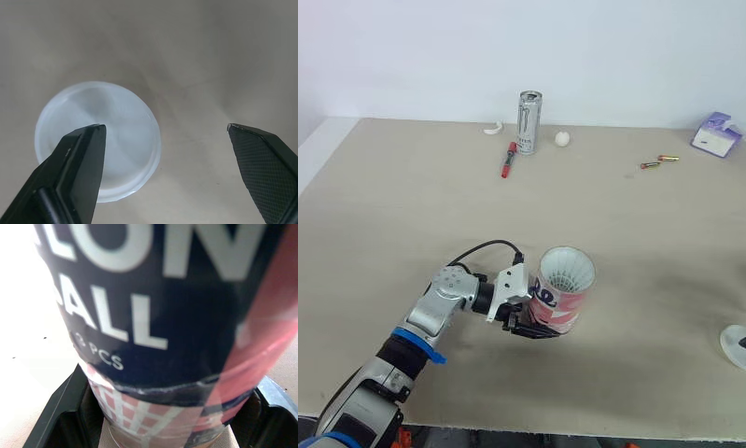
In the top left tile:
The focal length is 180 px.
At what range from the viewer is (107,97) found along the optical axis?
10.0cm

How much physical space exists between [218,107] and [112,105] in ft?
0.196

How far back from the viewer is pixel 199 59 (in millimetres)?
101

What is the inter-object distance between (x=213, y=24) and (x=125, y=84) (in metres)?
0.059

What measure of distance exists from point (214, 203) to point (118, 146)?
66mm

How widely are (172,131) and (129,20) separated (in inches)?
2.60

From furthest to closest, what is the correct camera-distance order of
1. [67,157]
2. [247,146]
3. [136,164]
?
1. [136,164]
2. [247,146]
3. [67,157]

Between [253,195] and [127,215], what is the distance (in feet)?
0.229

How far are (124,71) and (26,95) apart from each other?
0.189 ft

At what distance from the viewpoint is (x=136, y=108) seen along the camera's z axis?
103 mm

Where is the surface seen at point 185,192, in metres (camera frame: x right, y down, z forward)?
(0.021, 0.047, 0.108)

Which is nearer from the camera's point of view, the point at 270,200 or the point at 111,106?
the point at 270,200

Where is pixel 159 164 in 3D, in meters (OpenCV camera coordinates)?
(0.005, 0.030, 0.106)

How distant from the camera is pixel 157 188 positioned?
0.350ft

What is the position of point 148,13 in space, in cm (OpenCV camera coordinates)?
(-0.1, -5.4, 9.9)

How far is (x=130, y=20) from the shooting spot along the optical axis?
99 millimetres

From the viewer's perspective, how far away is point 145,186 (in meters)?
0.106

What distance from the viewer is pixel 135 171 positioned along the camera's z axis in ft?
0.349

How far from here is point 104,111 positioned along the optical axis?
101 millimetres

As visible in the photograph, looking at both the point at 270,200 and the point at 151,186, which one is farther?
the point at 151,186

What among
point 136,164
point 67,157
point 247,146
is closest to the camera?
point 67,157

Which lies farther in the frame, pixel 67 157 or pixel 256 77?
pixel 256 77

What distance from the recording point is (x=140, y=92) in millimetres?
104
